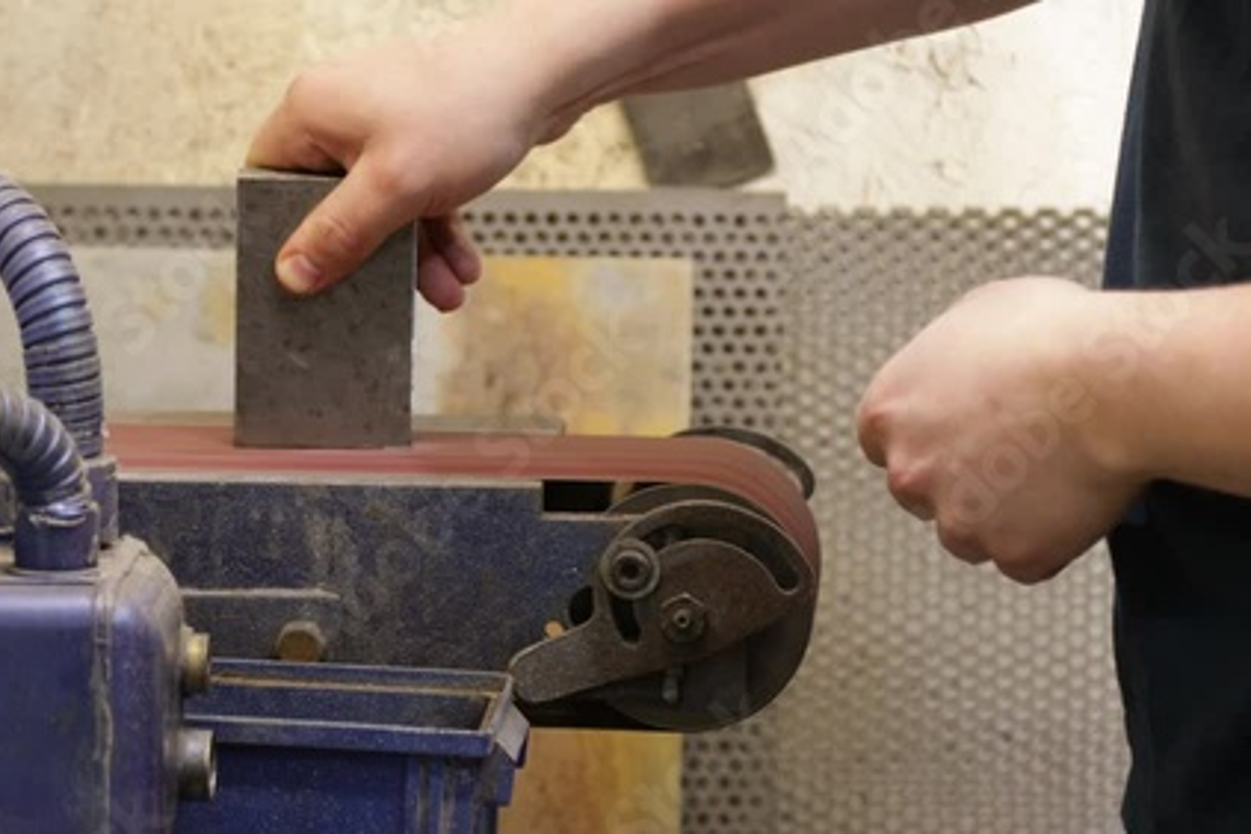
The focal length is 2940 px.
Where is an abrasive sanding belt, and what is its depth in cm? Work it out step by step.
Pixel: (498, 462)
Opposite edges: (107, 439), (794, 480)
Size in pixels = √((794 − 107)² + (480 − 439)²) = 688 px
Real size ≈ 30.6 cm
Depth = focal length × real size ÷ size in pixels = 2940 × 30.6 ÷ 688 = 130.8 cm
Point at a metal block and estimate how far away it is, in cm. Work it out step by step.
Pixel: (317, 335)
Opposite edges: (282, 175), (344, 448)
Size in pixels = √((344 − 282)² + (448 − 175)²) = 280 px
Real size ≈ 12.7 cm
Depth = focal length × real size ÷ size in pixels = 2940 × 12.7 ÷ 280 = 133.3 cm
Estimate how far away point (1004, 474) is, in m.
1.134
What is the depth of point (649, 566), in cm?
123.5
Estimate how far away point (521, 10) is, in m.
1.341
